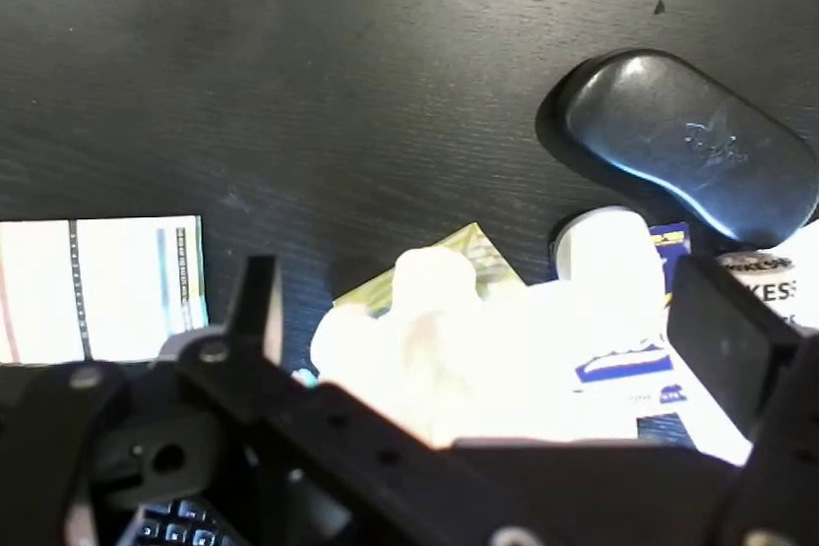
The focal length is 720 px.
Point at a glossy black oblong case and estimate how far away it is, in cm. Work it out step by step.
Position in the image: (683, 145)
Endpoints: (576, 69), (812, 213)
Size in the image = √((812 - 576)² + (213 - 69)²) = 276 px
True size ≈ 16.8 cm
Depth = focal length · true size / size in the image = 720 · 16.8 / 276 = 43.8 cm
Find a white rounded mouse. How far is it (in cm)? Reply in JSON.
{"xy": [606, 247], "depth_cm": 45.7}
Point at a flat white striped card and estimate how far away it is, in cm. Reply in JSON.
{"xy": [94, 292], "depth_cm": 47.9}
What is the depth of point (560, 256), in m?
0.474
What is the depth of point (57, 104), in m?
0.460
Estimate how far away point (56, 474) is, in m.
0.088
